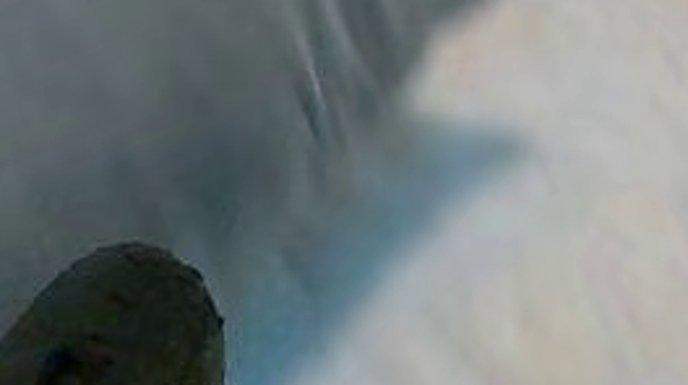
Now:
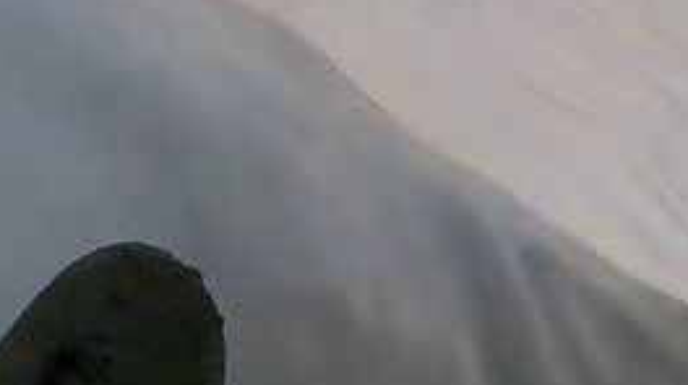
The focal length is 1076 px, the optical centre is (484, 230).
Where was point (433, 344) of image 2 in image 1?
out of view
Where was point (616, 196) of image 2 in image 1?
out of view
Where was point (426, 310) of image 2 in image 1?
out of view
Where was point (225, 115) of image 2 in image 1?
out of view
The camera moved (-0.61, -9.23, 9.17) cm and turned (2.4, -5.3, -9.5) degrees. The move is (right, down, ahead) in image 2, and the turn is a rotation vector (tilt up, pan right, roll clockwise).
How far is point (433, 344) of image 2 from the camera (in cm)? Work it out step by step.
Same point in image 1: out of view, so can't triangulate
Depth by eye ≈ 18.0 cm
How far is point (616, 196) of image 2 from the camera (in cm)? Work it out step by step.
Same point in image 1: out of view, so can't triangulate
Depth by eye ≈ 40.4 cm
